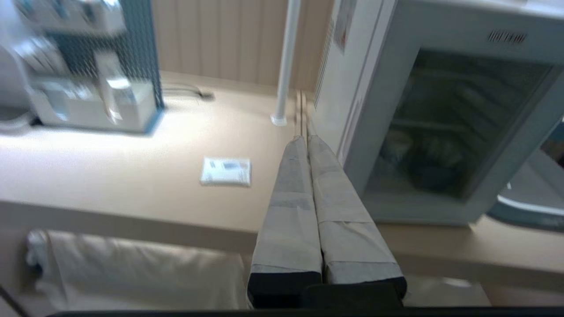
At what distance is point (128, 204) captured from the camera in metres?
0.626

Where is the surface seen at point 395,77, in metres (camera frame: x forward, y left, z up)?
(0.451, -0.181, 0.134)

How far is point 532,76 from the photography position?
49.0 cm

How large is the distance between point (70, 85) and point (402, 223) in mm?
935

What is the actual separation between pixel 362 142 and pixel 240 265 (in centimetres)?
57.6

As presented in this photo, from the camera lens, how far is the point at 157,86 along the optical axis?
0.881 metres

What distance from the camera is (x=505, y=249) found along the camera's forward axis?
0.658 m

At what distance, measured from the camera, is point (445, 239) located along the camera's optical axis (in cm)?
65.8

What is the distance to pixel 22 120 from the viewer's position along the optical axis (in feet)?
2.554

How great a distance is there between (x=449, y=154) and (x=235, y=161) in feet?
1.724

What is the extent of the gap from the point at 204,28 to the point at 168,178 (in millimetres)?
609

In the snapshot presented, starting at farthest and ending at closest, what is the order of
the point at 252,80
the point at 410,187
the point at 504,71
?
1. the point at 252,80
2. the point at 410,187
3. the point at 504,71

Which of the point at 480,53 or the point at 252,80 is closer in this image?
the point at 480,53

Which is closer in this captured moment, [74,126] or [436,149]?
[436,149]

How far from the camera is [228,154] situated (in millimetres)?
808

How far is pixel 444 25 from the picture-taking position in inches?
15.96

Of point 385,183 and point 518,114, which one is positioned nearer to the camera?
point 518,114

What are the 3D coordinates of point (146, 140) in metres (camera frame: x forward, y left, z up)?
(0.816, 0.383, 0.062)

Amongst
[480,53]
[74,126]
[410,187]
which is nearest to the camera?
[480,53]

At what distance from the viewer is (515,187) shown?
85.2cm

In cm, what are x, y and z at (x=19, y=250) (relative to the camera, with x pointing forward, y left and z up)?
(87.8, 80.0, -27.2)

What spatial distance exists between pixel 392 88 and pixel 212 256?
699 millimetres

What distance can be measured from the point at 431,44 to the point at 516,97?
241 mm
